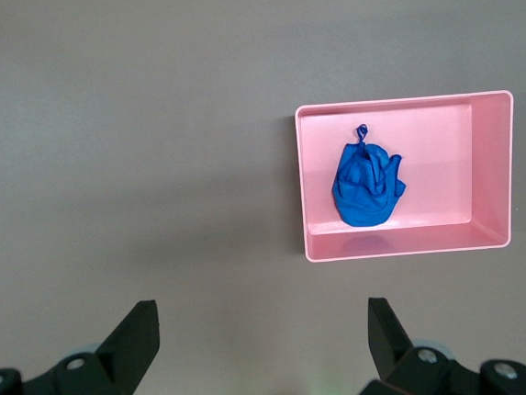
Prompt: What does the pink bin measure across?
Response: 33.3 cm

